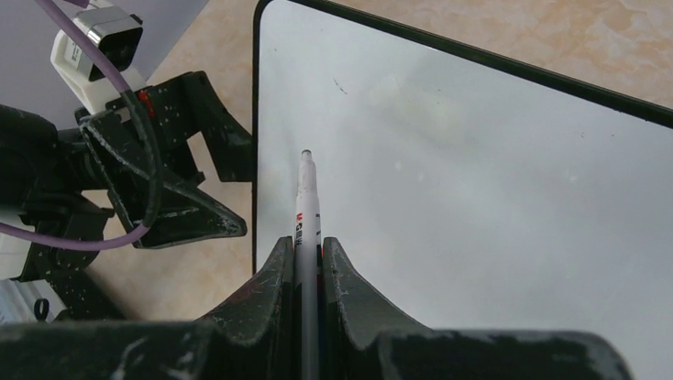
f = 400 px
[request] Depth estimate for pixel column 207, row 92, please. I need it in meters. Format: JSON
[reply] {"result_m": 0.332}
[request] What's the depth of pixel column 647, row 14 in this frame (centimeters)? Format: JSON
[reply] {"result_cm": 38.0}
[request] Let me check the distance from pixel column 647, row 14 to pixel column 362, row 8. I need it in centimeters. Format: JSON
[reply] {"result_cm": 28.6}
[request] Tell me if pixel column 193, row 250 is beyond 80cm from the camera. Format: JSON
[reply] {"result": false}
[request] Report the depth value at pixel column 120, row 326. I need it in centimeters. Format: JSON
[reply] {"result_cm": 3.3}
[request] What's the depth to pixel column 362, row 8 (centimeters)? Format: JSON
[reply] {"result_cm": 48.1}
